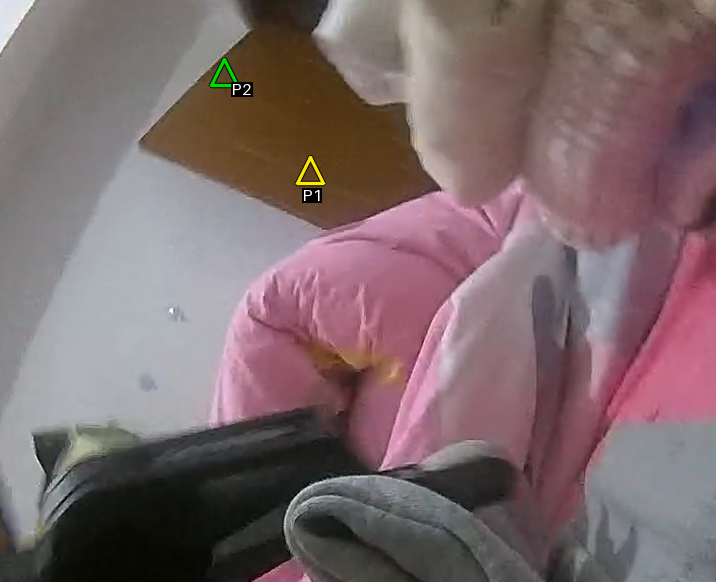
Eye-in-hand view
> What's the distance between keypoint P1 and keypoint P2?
~0.62 m
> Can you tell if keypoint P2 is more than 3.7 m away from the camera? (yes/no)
no
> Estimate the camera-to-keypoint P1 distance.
~2.69 m
